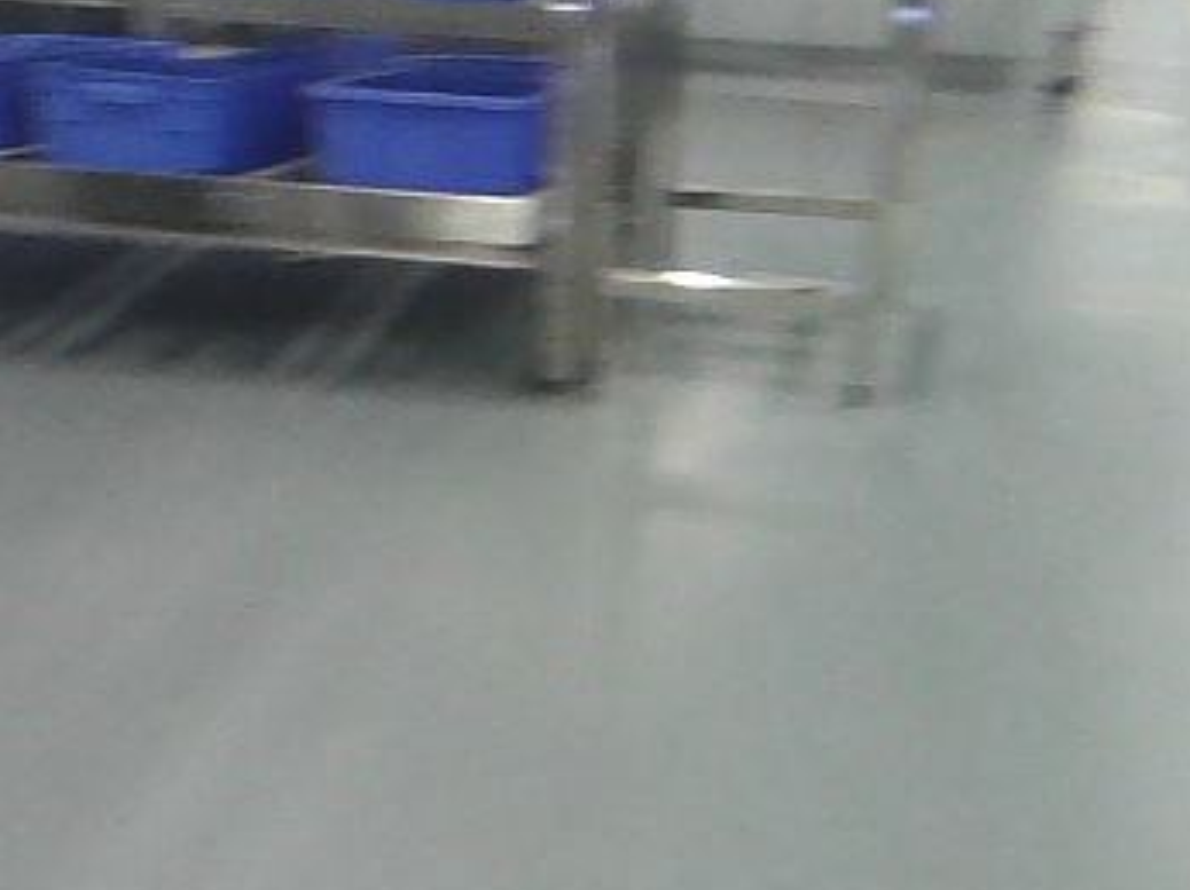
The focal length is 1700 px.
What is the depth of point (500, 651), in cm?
212.1
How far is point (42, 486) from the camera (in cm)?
253.6
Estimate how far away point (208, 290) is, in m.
3.307
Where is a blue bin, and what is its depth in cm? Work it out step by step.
Pixel: (424, 125)
Endpoints: (313, 115), (546, 128)
Apparent span = √((546 − 313)² + (128 − 115)²) = 233 px
Physical span ≈ 36.0 cm
Distance from the camera = focal length × physical span ÷ apparent span = 1700 × 36.0 ÷ 233 = 262.7 cm
